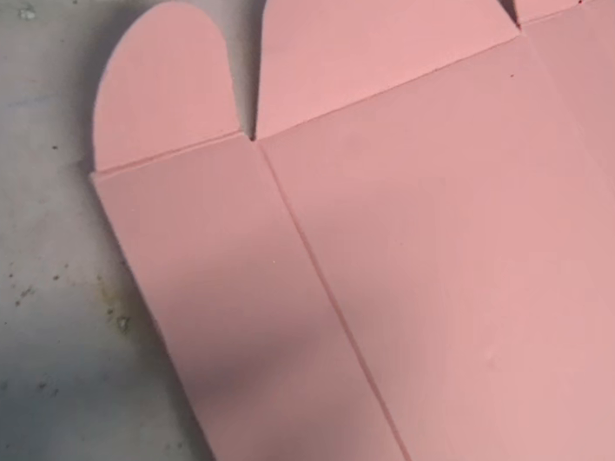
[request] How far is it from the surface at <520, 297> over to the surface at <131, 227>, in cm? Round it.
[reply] ~11 cm
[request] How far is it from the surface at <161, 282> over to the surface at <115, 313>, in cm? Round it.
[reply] ~1 cm
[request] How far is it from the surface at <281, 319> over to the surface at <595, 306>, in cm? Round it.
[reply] ~10 cm
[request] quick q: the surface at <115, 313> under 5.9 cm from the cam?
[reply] No.
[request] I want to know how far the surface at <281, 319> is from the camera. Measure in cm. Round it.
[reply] About 15 cm from the camera.
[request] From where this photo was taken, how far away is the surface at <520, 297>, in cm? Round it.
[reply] Roughly 17 cm from the viewpoint.
